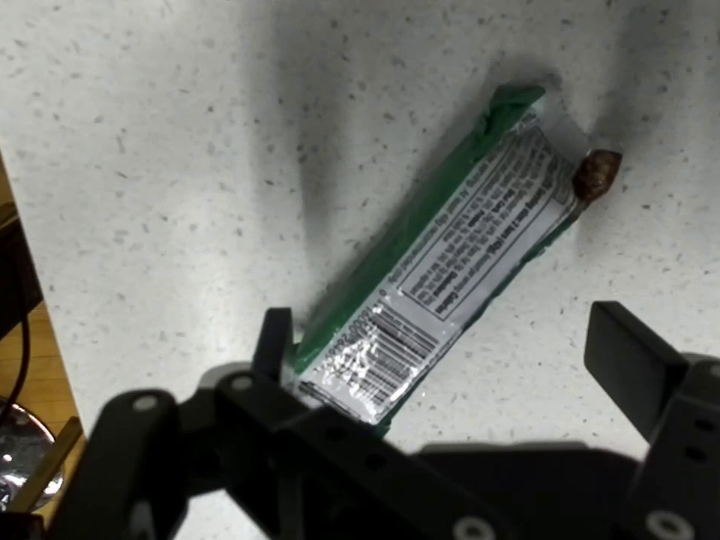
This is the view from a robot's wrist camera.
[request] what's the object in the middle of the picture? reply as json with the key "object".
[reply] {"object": "opened snack bar in a wrapper"}
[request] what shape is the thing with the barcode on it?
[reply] it's a long, narrow rectangle.
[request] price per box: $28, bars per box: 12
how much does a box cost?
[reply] a box costs $28.
[request] Find the distance between the counter at (152, 188) and the camera. Use centimetres. A rough figure will do. Number only.
[reply] 18
[request] What is the Euclidean distance between the counter at (152, 188) and the surface at (453, 308)? Use centimetres. A rough figure will do. Number only.
[reply] 11
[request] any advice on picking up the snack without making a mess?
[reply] grip it gently around the middle of the wrapper and keep the open end tipped up so nothing falls out.
[request] What's the distance from my viewpoint to the surface at (548, 165)? Use centimetres. A rough figure will do. Number only.
[reply] 17
